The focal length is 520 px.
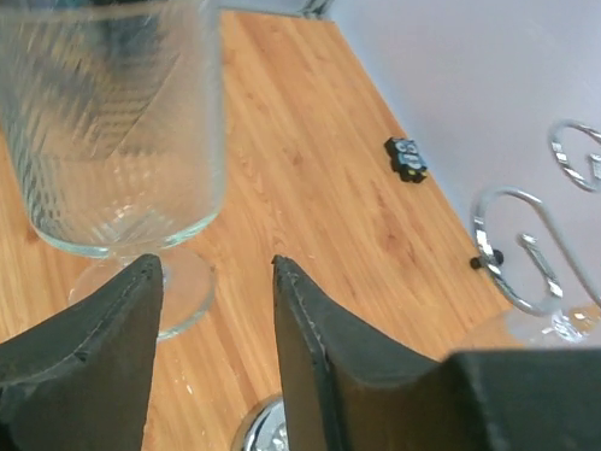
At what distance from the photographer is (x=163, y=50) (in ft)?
0.398

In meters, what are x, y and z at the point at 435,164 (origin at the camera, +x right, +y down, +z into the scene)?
(0.206, -0.095, 0.831)

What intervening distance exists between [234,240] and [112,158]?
1.424 ft

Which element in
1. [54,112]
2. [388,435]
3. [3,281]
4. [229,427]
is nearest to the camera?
[388,435]

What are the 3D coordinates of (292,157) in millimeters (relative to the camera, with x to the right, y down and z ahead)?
(-13, -90, 681)

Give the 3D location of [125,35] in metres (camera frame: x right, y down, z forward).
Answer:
(-0.041, -0.044, 0.115)

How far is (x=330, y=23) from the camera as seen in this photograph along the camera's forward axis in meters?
0.926

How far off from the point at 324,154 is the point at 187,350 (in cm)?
35.5

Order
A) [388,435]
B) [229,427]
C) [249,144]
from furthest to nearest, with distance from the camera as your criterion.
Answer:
1. [249,144]
2. [229,427]
3. [388,435]

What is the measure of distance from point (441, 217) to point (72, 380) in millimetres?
746

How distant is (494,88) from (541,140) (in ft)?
0.322

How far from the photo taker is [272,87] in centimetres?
74.1

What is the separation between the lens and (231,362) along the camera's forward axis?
1.598ft

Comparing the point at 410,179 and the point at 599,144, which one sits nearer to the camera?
the point at 599,144

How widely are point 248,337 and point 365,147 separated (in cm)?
37.8

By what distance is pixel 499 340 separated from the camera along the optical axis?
69.9cm

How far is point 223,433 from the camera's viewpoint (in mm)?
449

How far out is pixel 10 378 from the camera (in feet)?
0.198

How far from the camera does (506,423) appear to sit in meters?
0.033

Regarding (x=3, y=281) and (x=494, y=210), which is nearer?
(x=3, y=281)

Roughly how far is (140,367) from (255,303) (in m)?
0.422

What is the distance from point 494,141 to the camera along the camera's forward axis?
0.755 meters

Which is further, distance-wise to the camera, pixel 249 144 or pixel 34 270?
pixel 249 144
